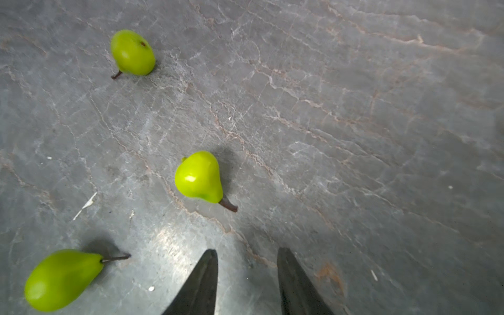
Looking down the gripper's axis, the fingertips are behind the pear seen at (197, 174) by 0.029 m.
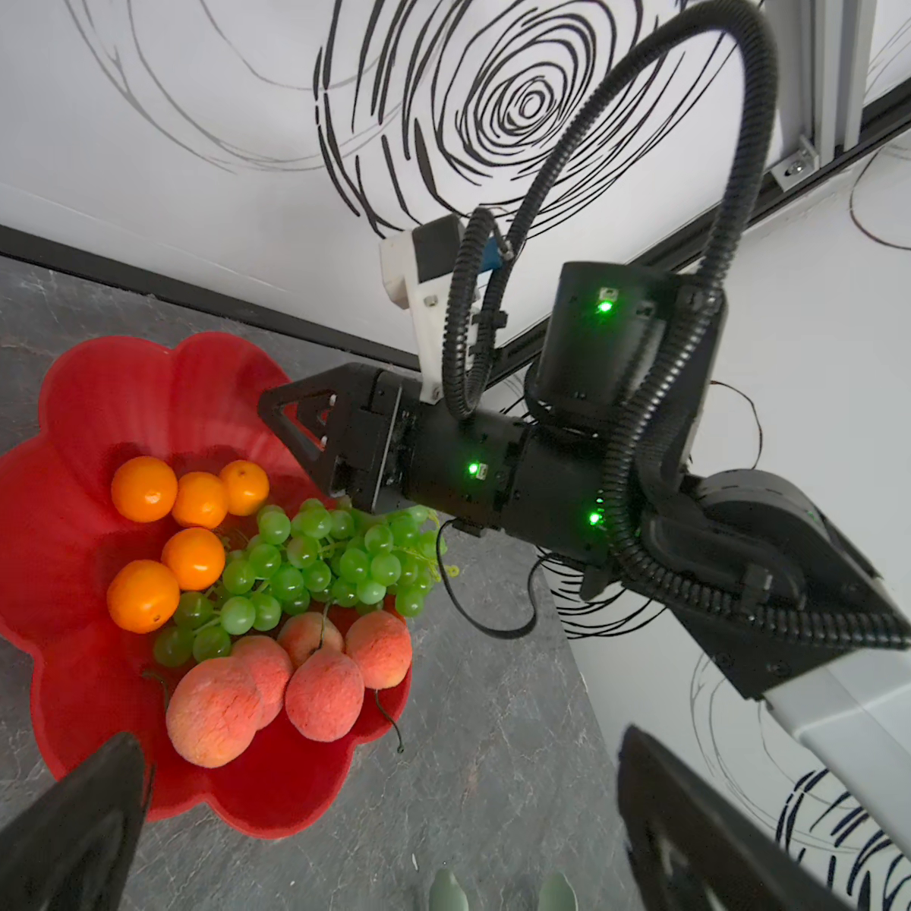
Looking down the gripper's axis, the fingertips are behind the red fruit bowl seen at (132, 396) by 0.202 m.
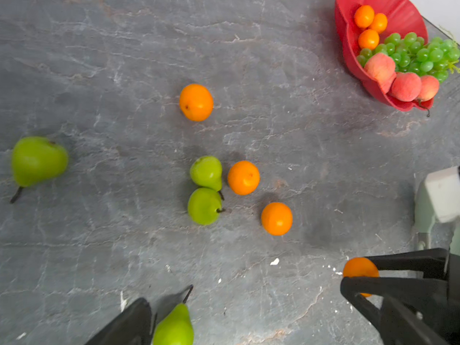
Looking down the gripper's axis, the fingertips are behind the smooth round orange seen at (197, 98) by 0.176 m.
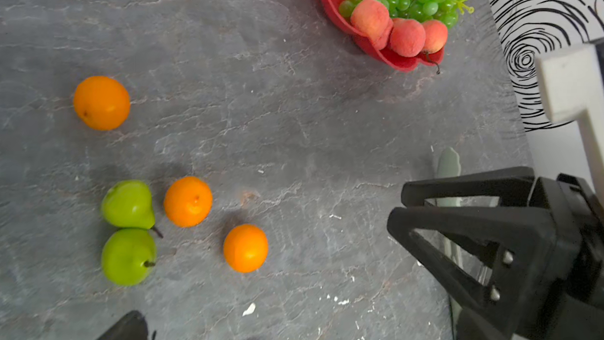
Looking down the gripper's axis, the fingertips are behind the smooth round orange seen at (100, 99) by 0.140 m.
